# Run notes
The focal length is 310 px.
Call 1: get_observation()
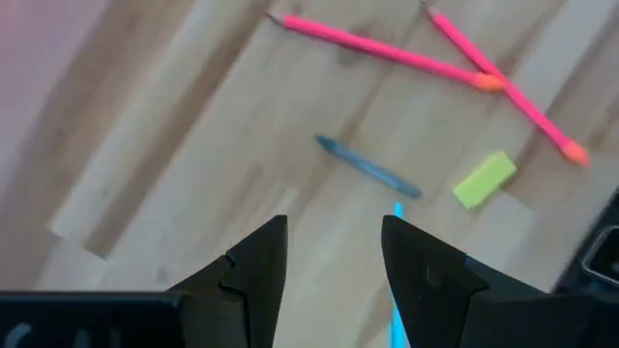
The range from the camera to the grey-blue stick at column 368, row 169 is 232 millimetres.
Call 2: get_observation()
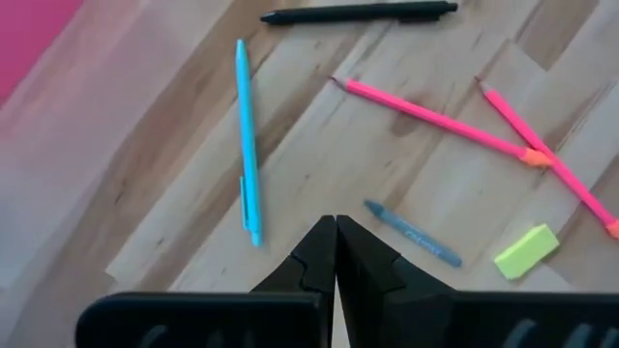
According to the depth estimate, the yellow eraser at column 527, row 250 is 245 millimetres from the camera.
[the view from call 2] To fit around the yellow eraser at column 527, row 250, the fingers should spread 23 millimetres.
